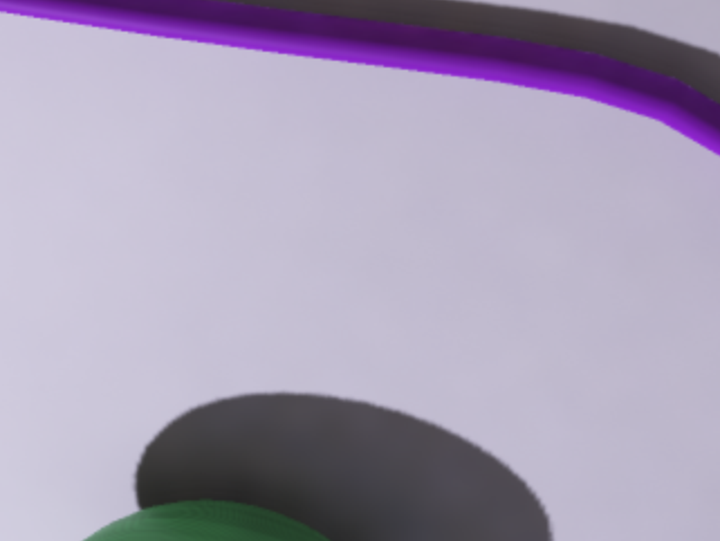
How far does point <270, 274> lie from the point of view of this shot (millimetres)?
194 millimetres

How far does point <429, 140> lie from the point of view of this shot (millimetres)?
164 millimetres

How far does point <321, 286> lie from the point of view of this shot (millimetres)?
194 millimetres

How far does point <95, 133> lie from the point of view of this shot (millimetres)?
177 millimetres

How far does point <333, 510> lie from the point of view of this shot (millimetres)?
251 millimetres

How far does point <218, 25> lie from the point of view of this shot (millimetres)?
149 millimetres

